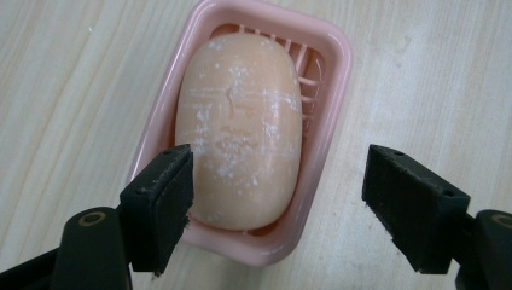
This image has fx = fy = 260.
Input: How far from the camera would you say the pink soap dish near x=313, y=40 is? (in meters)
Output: 0.132m
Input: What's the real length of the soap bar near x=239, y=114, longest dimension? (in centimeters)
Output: 8.7cm
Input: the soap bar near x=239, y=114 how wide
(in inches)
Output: 2.2in
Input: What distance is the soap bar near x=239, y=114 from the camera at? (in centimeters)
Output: 11.0cm
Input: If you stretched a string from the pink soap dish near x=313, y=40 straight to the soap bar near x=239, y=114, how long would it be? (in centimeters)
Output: 5.8cm
